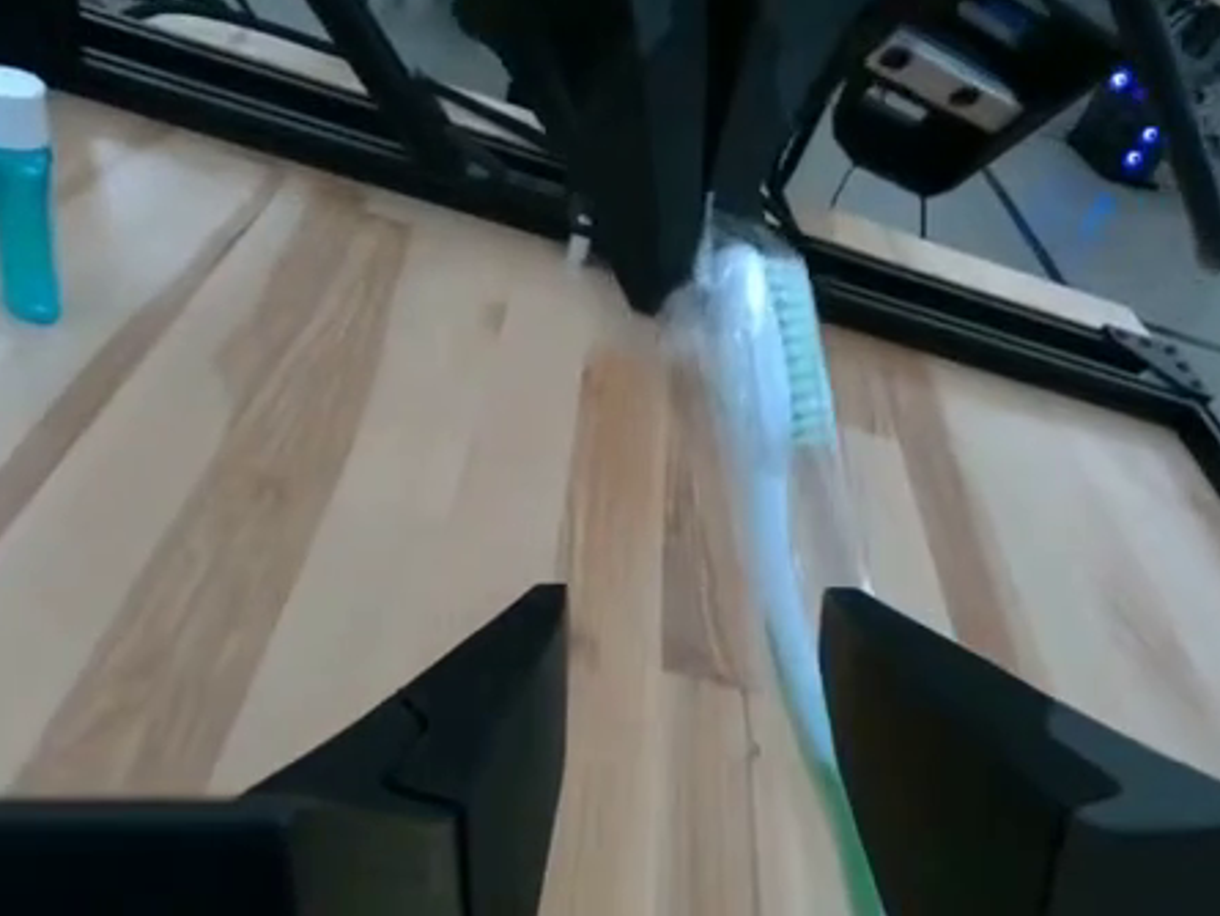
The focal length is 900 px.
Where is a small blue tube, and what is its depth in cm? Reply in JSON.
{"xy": [12, 193], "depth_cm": 32.1}
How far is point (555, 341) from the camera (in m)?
0.45
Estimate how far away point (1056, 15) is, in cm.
17.8
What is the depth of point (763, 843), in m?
0.28
